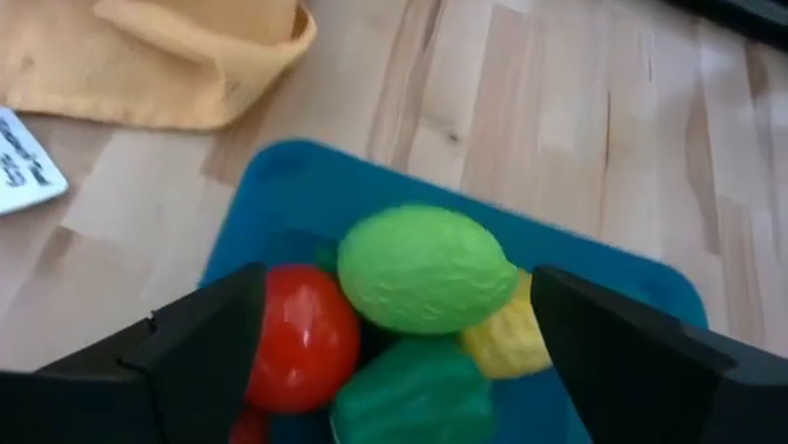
Operator: Hey, quick one: is the green bumpy toy fruit at 428,273 or the yellow toy fruit at 502,342 closer to the gripper's fingertips?
(A) the yellow toy fruit
(B) the green bumpy toy fruit
Robot: (B) the green bumpy toy fruit
Operator: In this photo, which way must the green toy pepper travel vertically to reach the green bumpy toy fruit at 428,273: up or down?
(A) up
(B) down
Robot: (A) up
